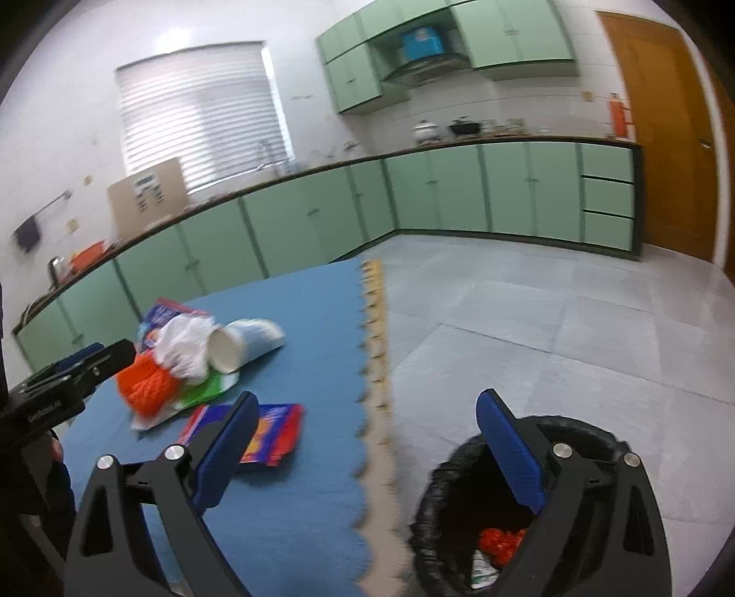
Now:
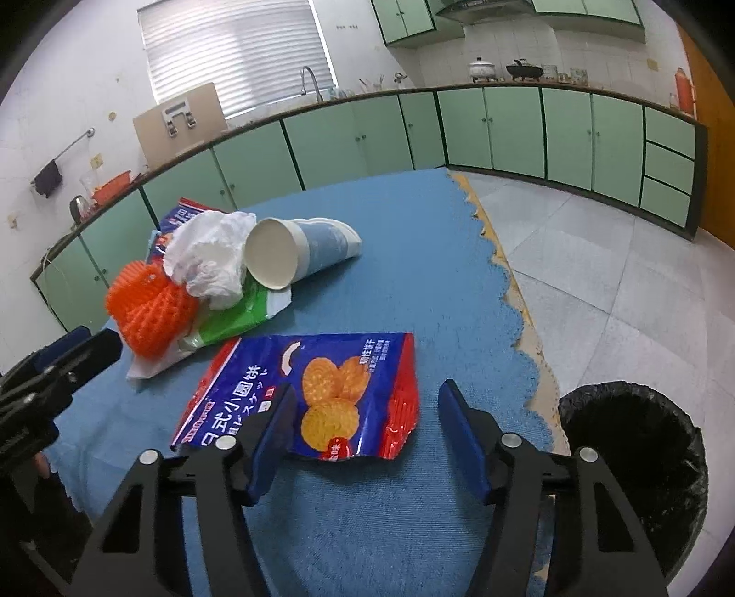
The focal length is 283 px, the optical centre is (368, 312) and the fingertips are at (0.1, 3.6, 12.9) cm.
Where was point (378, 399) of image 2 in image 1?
[271, 437]
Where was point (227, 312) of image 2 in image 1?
[198, 387]
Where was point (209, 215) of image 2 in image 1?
[182, 318]
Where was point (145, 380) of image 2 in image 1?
[144, 431]
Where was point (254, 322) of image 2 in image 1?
[215, 394]
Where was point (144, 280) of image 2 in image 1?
[142, 365]
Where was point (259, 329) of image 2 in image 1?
[218, 398]
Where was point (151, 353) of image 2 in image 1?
[149, 413]
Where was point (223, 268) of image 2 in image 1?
[195, 358]
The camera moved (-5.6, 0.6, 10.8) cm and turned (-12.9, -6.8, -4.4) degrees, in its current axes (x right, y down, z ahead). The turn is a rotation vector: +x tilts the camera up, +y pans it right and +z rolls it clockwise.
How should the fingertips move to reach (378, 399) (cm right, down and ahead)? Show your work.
Same point in image 1: (271, 437)
Lens distortion: too large to triangulate
Depth ≈ 10.7 cm
Right of the camera = (x − centre x) × depth / focal length = (378 − 368) × 10.7 / 283 = 0.4 cm
Down from the camera = (y − centre y) × depth / focal length = (399 − 312) × 10.7 / 283 = 3.3 cm
From the fingertips = (right, down, depth) − fingertips = (0.4, 3.3, 10.7) − (0.1, 3.6, 12.9) = (0.3, -0.3, -2.2) cm
Is that point where the fingertips would close? yes
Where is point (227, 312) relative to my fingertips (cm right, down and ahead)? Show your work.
Same point in image 1: (198, 387)
Lens distortion: too large to triangulate
Depth ≈ 18.4 cm
Right of the camera ≈ -10.1 cm
Down from the camera ≈ 0.0 cm
From the fingertips = (right, down, depth) − fingertips = (-10.1, 0.0, 18.4) − (0.1, 3.6, 12.9) = (-10.2, -3.6, 5.5) cm
Is that point where the fingertips would close? no
